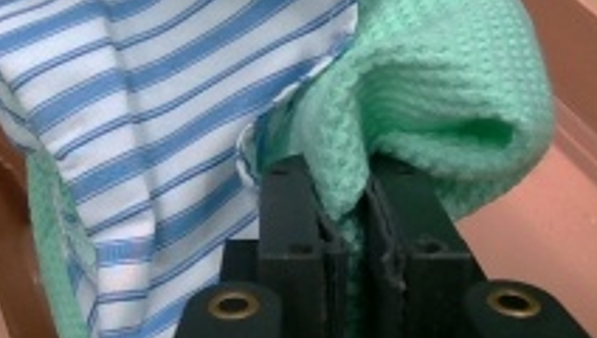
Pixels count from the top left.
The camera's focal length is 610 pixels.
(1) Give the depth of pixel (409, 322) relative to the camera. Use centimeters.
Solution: 7.3 cm
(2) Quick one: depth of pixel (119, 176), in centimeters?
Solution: 9.7 cm
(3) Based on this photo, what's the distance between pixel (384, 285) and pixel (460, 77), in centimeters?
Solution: 3.3 cm
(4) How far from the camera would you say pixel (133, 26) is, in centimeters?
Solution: 11.0 cm
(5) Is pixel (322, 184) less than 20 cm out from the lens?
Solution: Yes
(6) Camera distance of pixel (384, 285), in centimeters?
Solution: 7.9 cm
